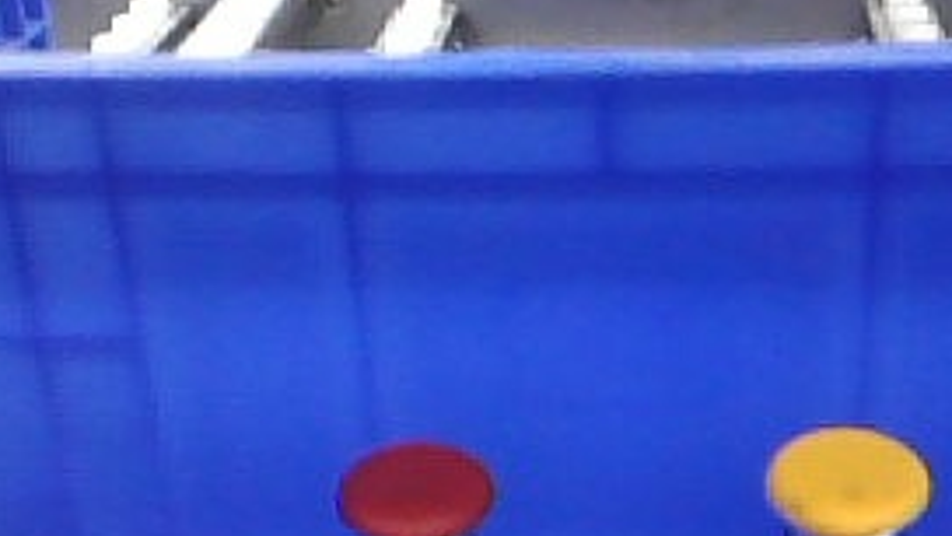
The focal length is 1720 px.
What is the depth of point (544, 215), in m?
0.459
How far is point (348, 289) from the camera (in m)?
0.473
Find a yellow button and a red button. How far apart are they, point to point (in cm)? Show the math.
Yellow button: pixel (845, 485), depth ≈ 41.1 cm
Red button: pixel (411, 499), depth ≈ 42.1 cm
Gap in the image plane ≈ 10.4 cm
Depth gap = 42.1 - 41.1 = 1.0 cm
Distance = √(gap in the image plane² + depth gap²) = √(10.4² + 1.0²) = 10.4 cm
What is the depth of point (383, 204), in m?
0.461
